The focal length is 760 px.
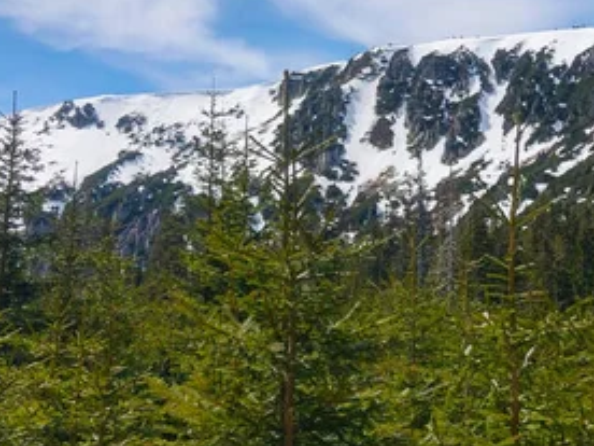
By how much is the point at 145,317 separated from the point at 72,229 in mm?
5171

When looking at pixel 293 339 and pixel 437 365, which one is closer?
pixel 293 339

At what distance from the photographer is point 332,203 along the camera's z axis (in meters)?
8.28

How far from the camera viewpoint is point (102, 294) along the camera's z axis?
69.0 ft

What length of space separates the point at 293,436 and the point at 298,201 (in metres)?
2.31

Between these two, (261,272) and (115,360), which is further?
(115,360)

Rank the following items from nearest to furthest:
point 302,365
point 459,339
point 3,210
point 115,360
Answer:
point 302,365, point 459,339, point 115,360, point 3,210

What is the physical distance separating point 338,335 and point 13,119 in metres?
21.7

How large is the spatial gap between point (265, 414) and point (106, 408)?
7.06m

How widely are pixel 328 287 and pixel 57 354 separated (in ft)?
33.3

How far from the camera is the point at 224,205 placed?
1176 cm

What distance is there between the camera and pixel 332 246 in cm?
775

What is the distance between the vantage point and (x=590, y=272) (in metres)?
66.2

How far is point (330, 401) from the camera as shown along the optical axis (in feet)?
23.2

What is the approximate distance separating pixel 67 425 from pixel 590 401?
342 inches

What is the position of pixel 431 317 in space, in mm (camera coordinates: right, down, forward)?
(2447, 1730, 13696)

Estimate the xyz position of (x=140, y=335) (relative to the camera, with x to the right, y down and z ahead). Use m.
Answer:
(-3.99, 2.96, 20.85)

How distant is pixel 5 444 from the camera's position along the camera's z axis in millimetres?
12811

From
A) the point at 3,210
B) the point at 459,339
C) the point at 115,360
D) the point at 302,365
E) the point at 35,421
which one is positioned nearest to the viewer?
the point at 302,365

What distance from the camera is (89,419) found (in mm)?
13460

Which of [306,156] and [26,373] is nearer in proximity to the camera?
[306,156]

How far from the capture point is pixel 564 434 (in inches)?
298

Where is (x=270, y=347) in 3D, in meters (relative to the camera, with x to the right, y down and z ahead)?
(-0.23, 1.16, 7.13)
